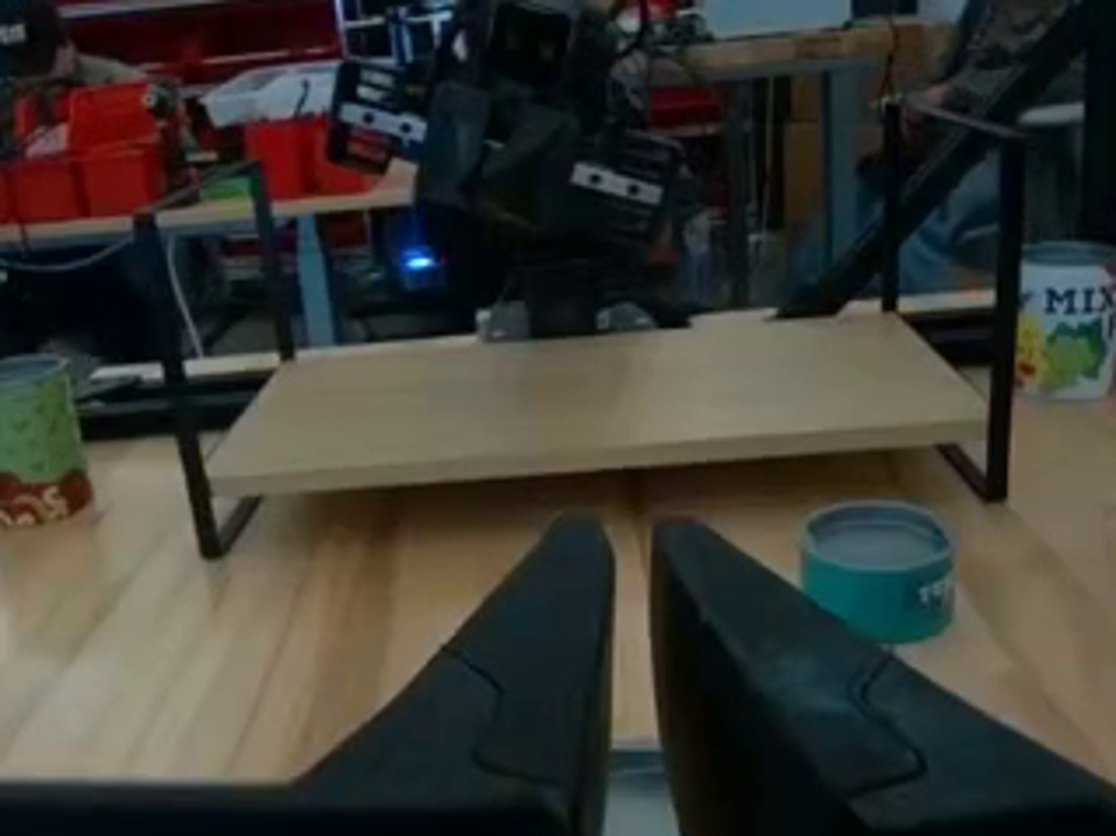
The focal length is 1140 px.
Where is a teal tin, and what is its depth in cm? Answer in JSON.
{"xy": [876, 543], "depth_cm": 47.9}
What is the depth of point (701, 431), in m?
0.57
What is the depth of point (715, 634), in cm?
8.1
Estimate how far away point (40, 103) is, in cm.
232.9
